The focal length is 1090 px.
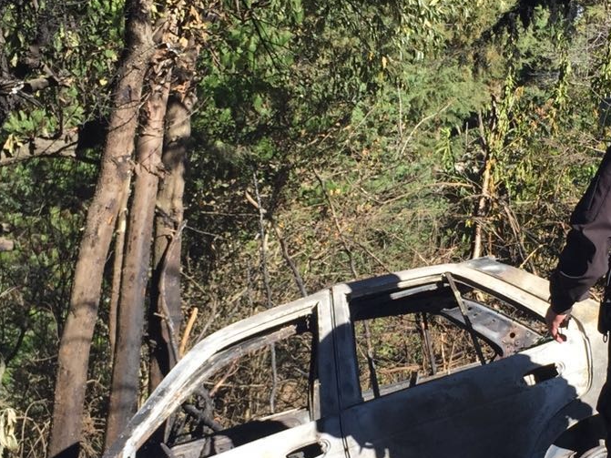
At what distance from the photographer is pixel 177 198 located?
7.83 m

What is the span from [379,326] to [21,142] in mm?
2922

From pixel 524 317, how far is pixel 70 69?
4.13m

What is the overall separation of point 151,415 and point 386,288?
1201 mm

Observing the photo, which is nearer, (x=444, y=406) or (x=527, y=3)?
(x=444, y=406)

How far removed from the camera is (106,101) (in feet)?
25.3

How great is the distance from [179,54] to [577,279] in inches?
152

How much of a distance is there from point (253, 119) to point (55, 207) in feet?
7.04

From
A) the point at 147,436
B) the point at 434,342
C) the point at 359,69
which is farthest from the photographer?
the point at 359,69

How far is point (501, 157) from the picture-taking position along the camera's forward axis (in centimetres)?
964

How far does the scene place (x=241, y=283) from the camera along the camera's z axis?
9.27 m

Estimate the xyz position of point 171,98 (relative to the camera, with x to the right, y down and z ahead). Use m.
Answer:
(-0.90, -0.88, 7.60)

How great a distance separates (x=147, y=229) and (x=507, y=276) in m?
2.63

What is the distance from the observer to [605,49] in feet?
35.2

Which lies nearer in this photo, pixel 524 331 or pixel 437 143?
pixel 524 331

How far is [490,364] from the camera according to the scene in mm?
4943

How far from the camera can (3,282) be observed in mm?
10432

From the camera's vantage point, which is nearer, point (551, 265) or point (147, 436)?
point (147, 436)

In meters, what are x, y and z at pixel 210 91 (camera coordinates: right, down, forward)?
(-0.77, -1.13, 9.20)

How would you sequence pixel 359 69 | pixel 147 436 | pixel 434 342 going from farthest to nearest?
1. pixel 359 69
2. pixel 434 342
3. pixel 147 436

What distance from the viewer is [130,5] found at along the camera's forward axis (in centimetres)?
694

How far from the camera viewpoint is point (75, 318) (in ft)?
21.9

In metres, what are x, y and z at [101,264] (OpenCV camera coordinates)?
(-1.23, 0.22, 6.79)
